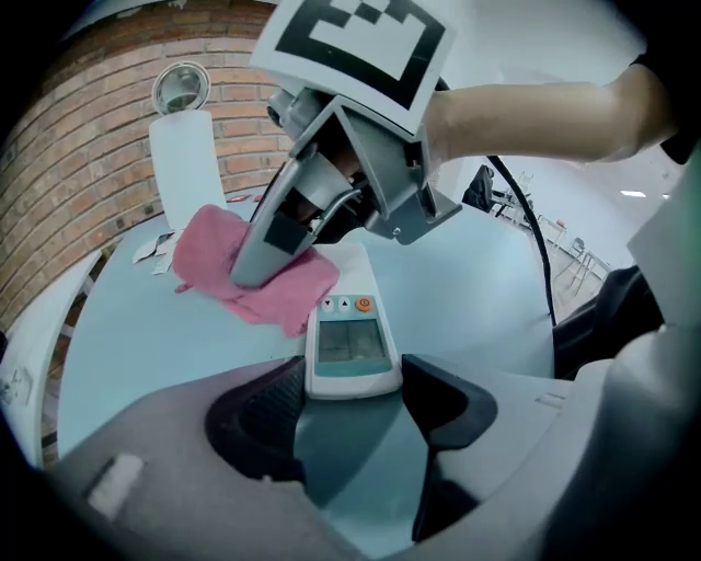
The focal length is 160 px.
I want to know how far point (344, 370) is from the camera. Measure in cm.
8.8cm from the camera.

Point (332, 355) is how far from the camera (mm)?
Approximately 95mm.

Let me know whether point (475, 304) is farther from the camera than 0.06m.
yes

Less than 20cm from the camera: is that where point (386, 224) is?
yes

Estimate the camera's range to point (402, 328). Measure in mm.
Depth: 129mm.

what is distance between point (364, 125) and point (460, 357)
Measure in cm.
My estimate is 16.3cm.

